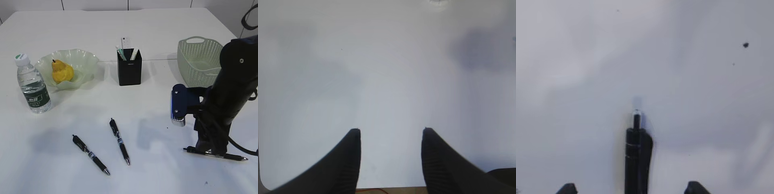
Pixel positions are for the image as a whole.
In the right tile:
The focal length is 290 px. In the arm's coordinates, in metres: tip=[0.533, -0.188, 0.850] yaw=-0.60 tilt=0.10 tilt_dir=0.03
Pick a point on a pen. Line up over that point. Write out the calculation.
Pen: pixel (636, 171)
Going straight down, the gripper lands at: (620, 139)
Gap right in the image ≈ 0.009 m
Gap up in the image ≈ -0.016 m
Image right, in the arm's axes = (cos(yaw), sin(yaw)) = (cos(-0.60), sin(-0.60)) = (0.825, -0.565)
Image up, in the arm's axes = (-sin(yaw), cos(yaw)) = (0.565, 0.825)
Move = gap right * image right + gap up * image up = 0.009 * (0.825, -0.565) + (-0.016) * (0.565, 0.825) = (-0.002, -0.018) m
Goal = tip + move = (0.533, -0.188) + (-0.002, -0.018) = (0.531, -0.206) m
Length of the move = sqrt((-0.002)^2 + (-0.018)^2) = 0.018 m
Lined up before moving (within 0.02 m)? 0.018 < 0.02, so yes
